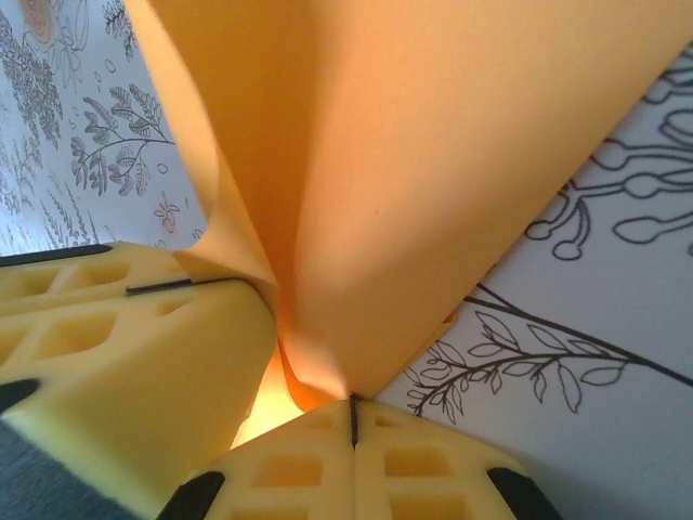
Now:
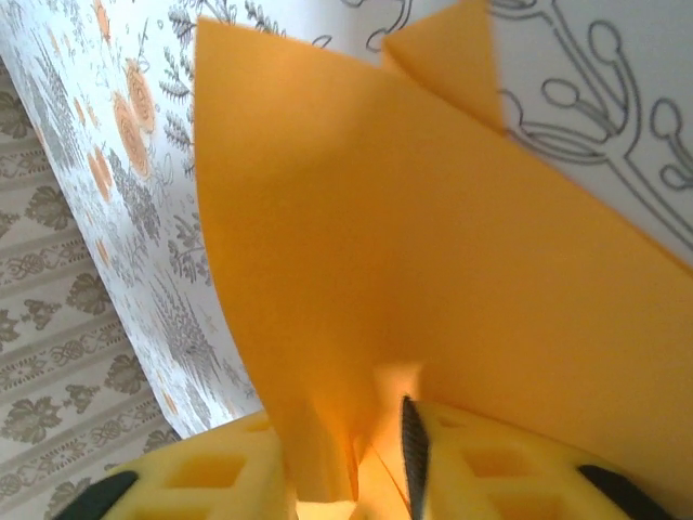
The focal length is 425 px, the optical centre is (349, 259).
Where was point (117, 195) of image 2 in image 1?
[4, 82]
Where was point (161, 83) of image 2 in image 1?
out of view
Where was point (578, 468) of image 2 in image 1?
on the gripper
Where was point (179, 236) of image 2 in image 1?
[88, 129]
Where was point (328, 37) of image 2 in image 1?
out of view
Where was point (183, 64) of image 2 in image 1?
out of view
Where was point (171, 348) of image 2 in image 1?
hidden
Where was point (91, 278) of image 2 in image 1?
out of view
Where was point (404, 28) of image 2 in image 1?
out of view
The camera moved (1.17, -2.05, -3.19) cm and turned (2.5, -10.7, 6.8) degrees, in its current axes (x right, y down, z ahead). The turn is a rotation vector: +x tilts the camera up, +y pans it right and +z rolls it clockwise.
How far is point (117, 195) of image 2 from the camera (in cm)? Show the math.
In image 1: (4, 82)
Lens distortion: small
With the camera's turn undone = (4, 82) rotated by (-2.5, 10.7, -6.8) degrees = (109, 155)
Disparity in y = 155 − 195 = -40 px
Pixels from centre = 155 − 259 = -104 px
Depth = (focal length × move down − pixels from centre × move ahead) ÷ disparity = (425 × (-2.05) − (-104) × (-3.19)) ÷ (-40) = (-871.25 − 331.76) ÷ (-40) = -1203.01 ÷ (-40) = 30.1 cm
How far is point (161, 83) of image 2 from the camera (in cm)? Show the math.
In image 1: out of view, so can't triangulate
Depth by eye ≈ 15.3 cm
